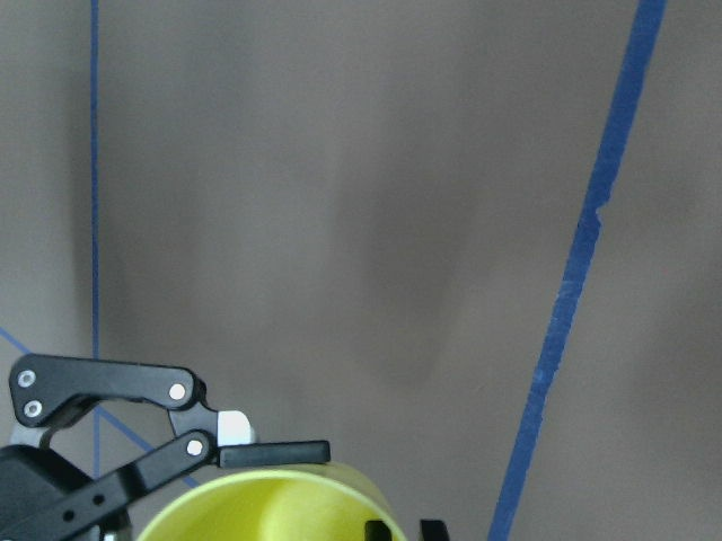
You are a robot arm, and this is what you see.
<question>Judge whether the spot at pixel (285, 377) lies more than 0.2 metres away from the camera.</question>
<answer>Yes.</answer>
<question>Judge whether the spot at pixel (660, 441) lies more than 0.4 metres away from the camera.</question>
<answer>No.</answer>
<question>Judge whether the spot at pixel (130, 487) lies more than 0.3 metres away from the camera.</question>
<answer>No.</answer>
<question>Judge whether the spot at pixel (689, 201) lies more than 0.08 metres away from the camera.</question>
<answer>Yes.</answer>
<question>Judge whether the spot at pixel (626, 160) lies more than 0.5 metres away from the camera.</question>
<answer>No.</answer>
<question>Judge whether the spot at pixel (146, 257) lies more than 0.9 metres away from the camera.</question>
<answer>No.</answer>
